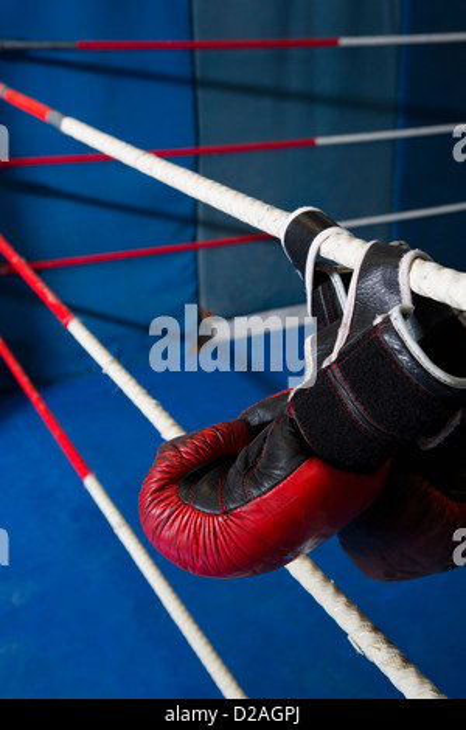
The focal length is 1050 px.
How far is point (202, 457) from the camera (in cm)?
77.6
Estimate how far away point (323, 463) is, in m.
0.688
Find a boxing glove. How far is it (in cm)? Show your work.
Pixel: (246, 494)
Edge pixels: (140, 510), (386, 476)
Size in the image = √((386 − 140)² + (510 − 476)²) = 248 px
Physical size ≈ 17.0 cm
Distance = focal length × physical size / size in the image = 1050 × 17.0 / 248 = 72.0 cm
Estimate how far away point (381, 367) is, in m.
0.633
